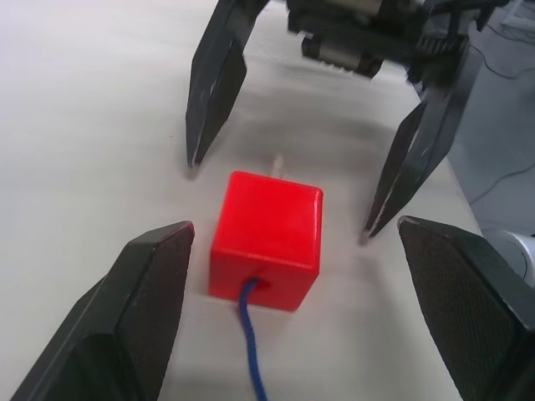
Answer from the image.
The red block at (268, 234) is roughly 2.9 centimeters across.
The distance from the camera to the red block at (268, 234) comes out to 9.1 centimeters.
